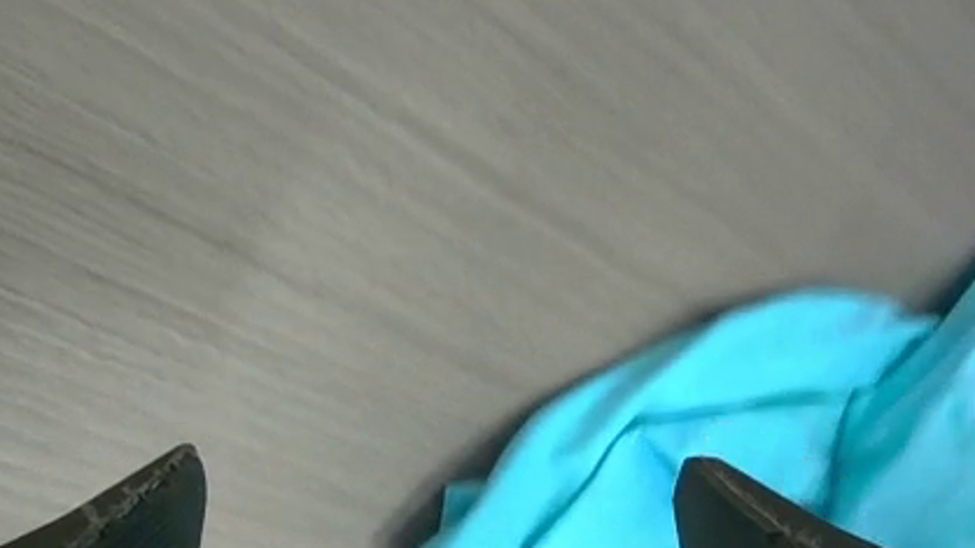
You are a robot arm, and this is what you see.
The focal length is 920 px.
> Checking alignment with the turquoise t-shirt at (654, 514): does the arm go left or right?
right
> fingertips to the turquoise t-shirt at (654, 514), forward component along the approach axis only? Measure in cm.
11.7 centimeters
